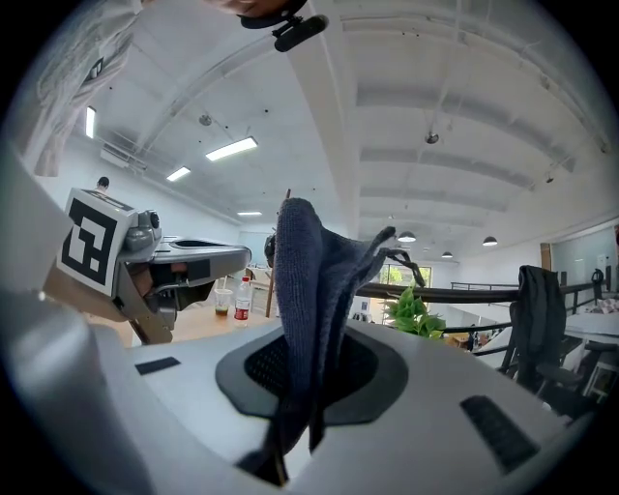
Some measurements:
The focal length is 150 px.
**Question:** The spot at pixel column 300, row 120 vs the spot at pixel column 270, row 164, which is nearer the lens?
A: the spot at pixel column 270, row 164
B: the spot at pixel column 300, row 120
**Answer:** B

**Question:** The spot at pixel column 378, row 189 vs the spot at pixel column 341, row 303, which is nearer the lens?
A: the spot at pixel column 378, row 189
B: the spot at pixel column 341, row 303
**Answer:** B

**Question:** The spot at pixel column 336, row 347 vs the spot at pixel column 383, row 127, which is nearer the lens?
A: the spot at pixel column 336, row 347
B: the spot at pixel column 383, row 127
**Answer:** A

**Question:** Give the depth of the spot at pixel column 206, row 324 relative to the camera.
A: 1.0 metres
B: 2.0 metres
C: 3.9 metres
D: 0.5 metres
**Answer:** D

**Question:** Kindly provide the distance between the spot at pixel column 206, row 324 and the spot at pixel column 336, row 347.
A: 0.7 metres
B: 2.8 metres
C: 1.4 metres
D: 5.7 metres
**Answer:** A

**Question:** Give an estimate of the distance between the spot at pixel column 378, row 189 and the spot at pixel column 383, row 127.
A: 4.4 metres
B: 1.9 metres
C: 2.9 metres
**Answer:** B

